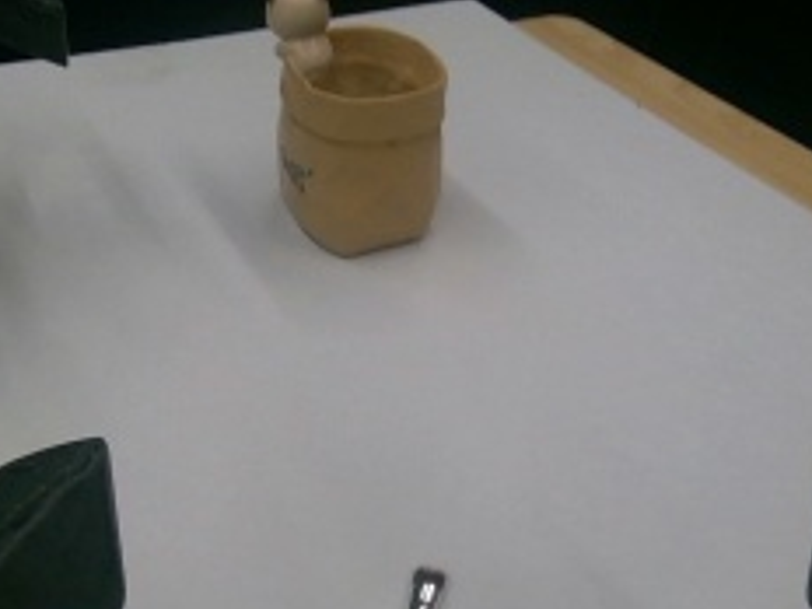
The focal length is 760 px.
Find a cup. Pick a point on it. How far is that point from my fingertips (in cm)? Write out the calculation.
Where the fingertips would meet: pixel (453, 474), depth ≈ 11.2 cm
Cup: pixel (362, 106), depth ≈ 30.2 cm
Forward = object depth − fingertip depth = 30.2 − 11.2 = 19.0 cm
Right of the fingertips ≈ -2.1 cm
Down from the fingertips ≈ -13.3 cm
Distance = √(forward² + right² + down²) = √(19.0² + (-2.1)² + (-13.3)²) = 23.3 cm
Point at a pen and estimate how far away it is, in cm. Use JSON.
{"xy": [428, 579], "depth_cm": 24.0}
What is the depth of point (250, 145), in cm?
42.3
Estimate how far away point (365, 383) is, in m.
0.300
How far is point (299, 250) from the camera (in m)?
0.359
